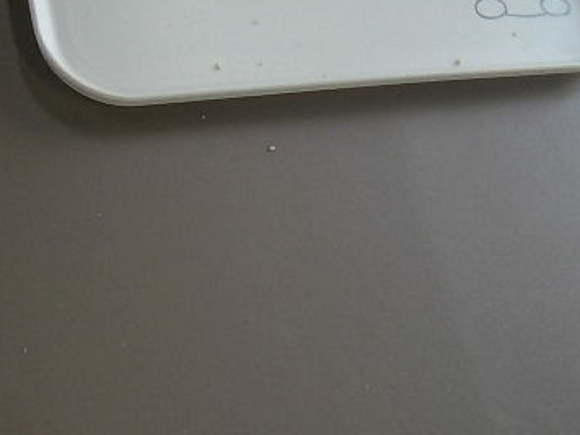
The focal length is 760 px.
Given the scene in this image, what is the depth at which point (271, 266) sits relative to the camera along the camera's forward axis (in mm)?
314

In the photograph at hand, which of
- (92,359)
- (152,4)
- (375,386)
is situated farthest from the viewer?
(152,4)

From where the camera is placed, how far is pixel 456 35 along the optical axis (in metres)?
0.39

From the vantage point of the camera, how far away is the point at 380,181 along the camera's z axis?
34.7 cm

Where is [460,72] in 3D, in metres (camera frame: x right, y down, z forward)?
(0.081, -0.069, 0.374)

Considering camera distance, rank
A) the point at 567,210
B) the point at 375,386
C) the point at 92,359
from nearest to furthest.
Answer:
the point at 92,359
the point at 375,386
the point at 567,210

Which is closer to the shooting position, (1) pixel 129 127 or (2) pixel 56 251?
(2) pixel 56 251

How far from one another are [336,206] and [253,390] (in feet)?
0.30

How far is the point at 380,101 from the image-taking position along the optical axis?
361mm

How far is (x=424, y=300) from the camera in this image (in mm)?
335

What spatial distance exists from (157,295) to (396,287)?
0.11 meters

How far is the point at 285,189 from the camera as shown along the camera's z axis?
329 millimetres

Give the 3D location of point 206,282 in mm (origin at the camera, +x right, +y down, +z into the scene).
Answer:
(-34, 26, 302)

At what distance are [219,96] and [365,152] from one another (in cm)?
7.1

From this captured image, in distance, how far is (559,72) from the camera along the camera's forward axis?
1.316 feet

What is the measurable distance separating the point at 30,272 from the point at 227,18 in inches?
5.73

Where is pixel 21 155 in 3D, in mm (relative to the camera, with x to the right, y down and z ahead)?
(-104, -24, 293)

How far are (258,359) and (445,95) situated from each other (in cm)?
16.3

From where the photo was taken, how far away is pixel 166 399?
0.922ft

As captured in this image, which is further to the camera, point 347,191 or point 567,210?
point 567,210

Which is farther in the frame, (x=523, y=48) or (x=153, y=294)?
(x=523, y=48)

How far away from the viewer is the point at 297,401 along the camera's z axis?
0.981 feet

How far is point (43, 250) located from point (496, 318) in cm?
19.9
